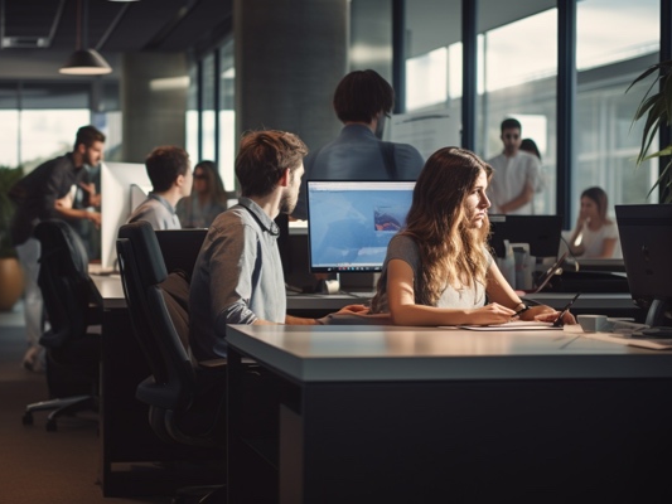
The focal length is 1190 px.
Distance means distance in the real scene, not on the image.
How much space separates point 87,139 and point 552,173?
131 inches

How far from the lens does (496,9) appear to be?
29.4ft

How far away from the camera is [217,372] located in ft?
12.7

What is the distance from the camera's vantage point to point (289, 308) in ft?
15.8

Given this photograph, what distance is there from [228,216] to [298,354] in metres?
1.59

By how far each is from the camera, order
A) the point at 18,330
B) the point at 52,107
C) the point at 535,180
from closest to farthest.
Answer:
the point at 535,180
the point at 18,330
the point at 52,107

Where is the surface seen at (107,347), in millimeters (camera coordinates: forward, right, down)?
(4815, -923, 385)

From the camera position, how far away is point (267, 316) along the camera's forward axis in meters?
3.91

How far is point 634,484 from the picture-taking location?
8.09ft

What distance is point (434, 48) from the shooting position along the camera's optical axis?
9677 mm

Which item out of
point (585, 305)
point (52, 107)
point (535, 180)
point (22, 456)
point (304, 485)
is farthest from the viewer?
point (52, 107)

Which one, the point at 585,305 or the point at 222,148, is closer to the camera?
the point at 585,305

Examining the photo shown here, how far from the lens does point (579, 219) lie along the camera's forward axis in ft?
26.0

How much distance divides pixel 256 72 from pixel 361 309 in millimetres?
5336

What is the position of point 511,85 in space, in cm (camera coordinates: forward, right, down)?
(891, 131, -125)

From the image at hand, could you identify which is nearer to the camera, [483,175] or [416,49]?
[483,175]

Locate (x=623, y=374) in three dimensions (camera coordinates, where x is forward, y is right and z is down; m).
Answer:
(2.44, 0.59, 0.25)

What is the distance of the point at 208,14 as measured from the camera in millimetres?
14483

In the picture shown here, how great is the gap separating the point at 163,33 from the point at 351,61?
20.7ft

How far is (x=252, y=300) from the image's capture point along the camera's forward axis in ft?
12.6

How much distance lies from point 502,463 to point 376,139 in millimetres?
3102

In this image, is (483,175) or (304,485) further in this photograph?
(483,175)

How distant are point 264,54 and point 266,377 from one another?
5.90m
